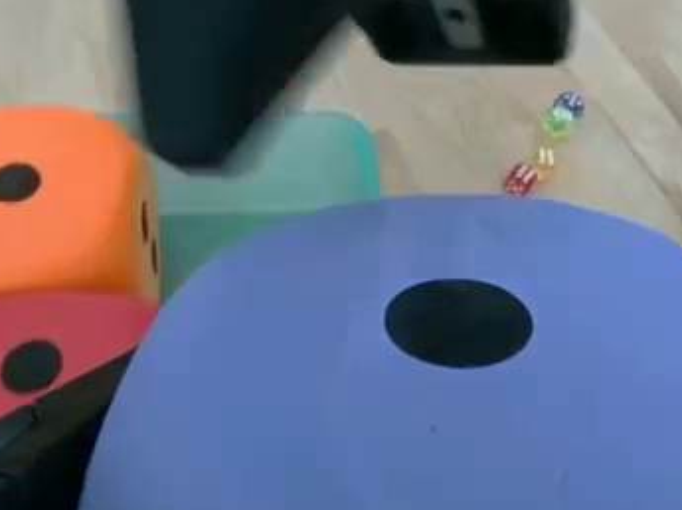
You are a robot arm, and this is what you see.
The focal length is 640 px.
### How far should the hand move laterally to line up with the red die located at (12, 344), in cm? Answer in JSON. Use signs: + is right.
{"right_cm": -11.9}

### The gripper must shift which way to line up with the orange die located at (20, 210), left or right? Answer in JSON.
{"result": "left"}

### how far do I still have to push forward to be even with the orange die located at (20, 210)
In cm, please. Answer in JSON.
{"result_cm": 10.6}

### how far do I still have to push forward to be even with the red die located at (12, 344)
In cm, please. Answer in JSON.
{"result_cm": 6.6}

